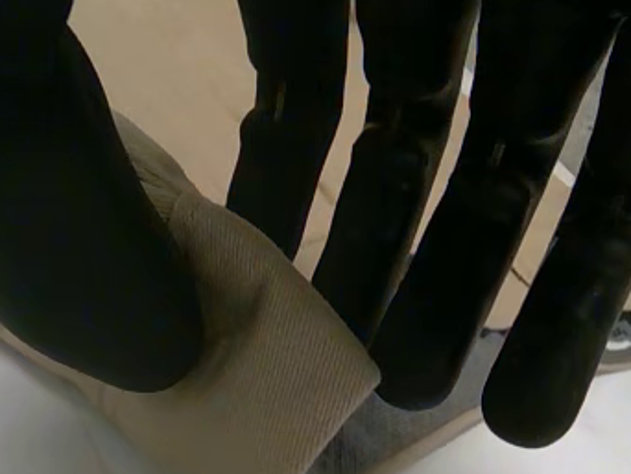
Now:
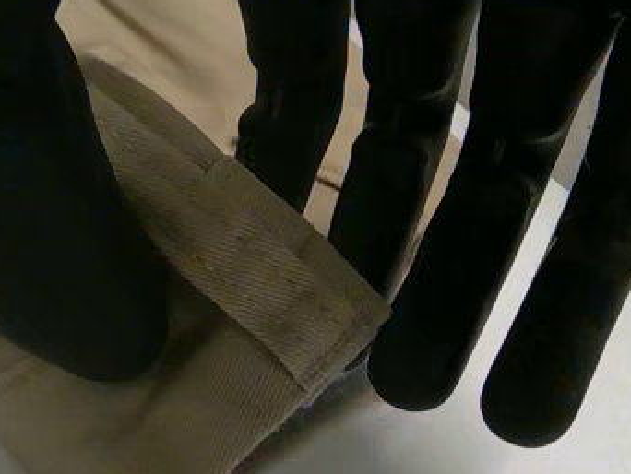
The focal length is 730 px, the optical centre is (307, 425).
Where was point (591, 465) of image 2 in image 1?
out of view
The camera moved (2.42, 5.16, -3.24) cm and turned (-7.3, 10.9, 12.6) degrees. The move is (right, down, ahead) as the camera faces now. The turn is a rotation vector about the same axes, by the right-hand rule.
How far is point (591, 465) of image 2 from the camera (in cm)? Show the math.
Same point in image 1: out of view, so can't triangulate
Depth by eye ~ 37.7 cm
